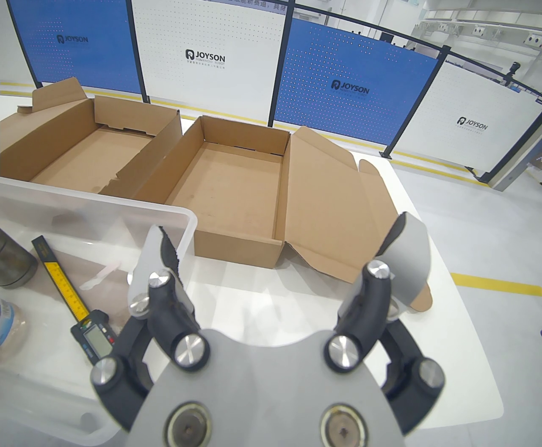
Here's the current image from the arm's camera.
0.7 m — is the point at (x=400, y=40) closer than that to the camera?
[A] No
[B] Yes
A
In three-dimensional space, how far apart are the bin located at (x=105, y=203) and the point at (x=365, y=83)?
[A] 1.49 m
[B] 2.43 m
B
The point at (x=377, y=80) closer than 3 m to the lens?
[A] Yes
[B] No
A
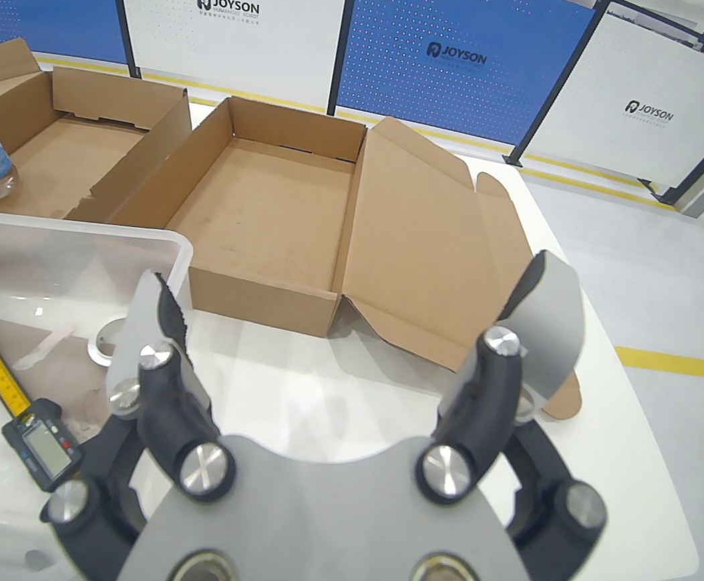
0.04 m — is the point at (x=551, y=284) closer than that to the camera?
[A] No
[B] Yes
A
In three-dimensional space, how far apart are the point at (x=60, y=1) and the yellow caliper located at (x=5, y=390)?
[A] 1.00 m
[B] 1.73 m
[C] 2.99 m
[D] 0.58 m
C
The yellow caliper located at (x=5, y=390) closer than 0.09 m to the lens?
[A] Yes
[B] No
B
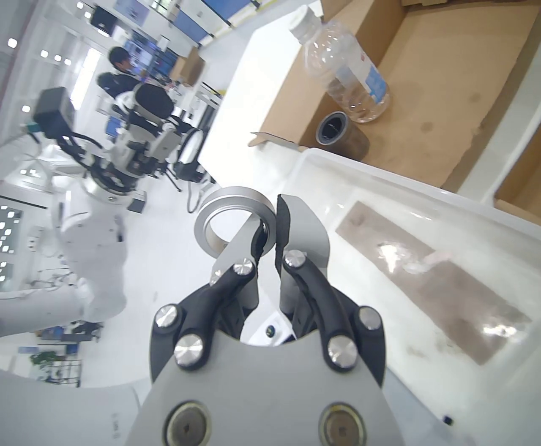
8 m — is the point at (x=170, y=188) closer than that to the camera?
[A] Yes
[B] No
A
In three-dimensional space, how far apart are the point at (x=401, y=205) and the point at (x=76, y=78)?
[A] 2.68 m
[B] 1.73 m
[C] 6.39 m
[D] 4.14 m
C
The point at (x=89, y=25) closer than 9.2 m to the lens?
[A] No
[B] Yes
B
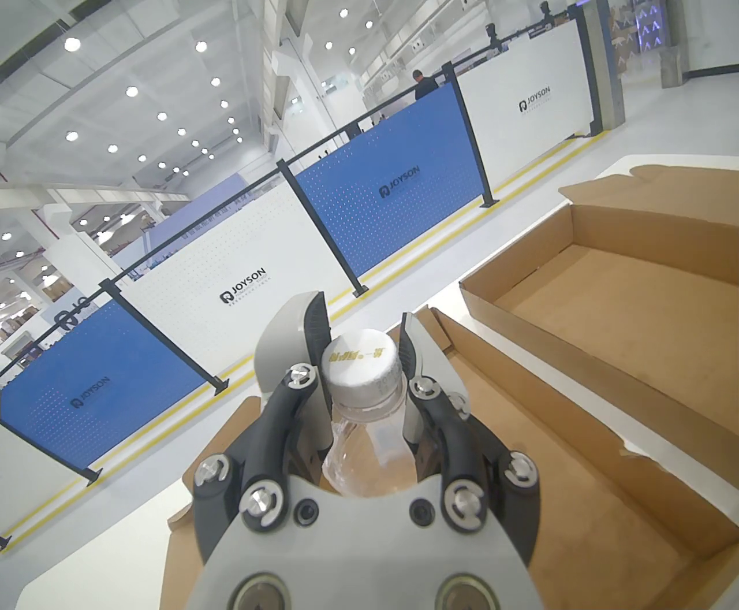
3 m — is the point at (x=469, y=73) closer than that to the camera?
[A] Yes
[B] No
A
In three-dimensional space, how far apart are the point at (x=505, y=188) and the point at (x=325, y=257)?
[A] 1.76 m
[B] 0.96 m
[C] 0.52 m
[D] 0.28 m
A
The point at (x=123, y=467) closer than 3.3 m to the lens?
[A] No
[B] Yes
B
